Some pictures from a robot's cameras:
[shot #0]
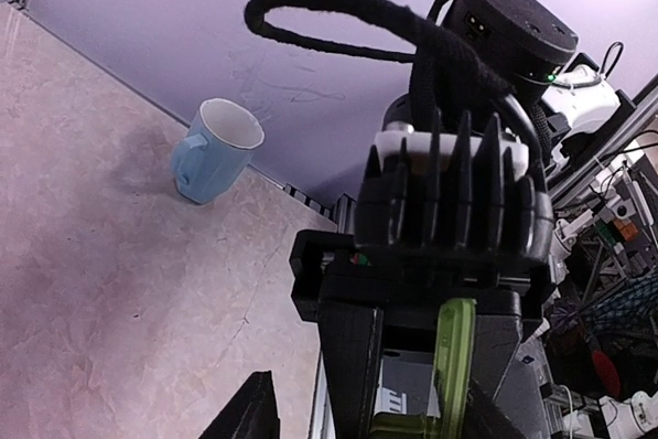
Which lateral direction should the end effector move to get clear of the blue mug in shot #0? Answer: Right.
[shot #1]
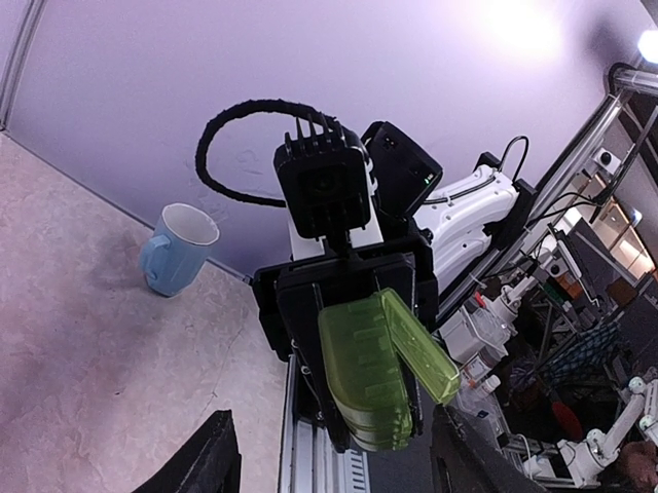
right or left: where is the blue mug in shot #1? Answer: Left.
